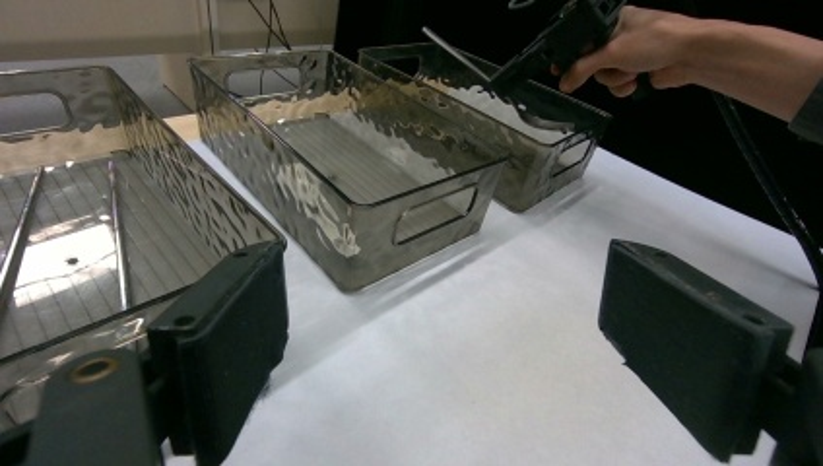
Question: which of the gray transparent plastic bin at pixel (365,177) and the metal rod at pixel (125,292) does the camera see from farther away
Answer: the gray transparent plastic bin

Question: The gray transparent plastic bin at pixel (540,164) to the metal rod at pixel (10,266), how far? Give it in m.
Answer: 0.391 m

